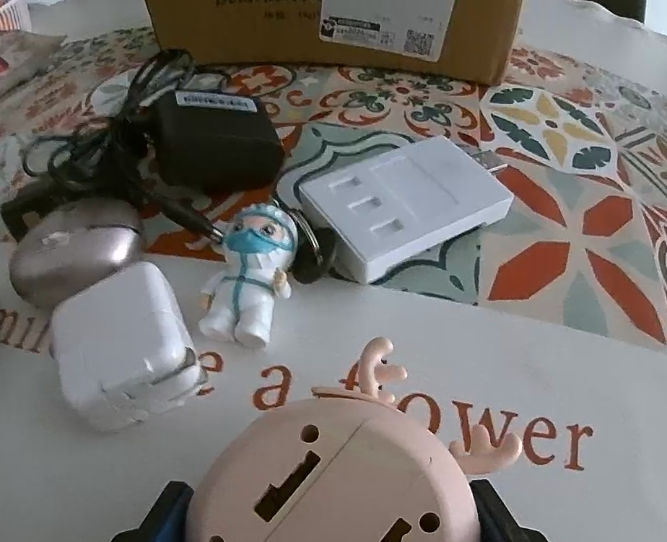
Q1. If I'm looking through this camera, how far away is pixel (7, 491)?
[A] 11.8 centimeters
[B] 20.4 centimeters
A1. A

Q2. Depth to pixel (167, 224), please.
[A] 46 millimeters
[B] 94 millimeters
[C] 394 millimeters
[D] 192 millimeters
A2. D

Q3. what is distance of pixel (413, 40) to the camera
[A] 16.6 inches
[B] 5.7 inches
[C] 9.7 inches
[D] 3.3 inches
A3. C

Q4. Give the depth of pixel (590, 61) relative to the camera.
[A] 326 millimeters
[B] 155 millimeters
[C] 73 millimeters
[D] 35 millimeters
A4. A

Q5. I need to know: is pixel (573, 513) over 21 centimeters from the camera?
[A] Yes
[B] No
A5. B

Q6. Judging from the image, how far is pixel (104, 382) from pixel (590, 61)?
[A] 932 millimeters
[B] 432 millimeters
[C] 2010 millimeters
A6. B

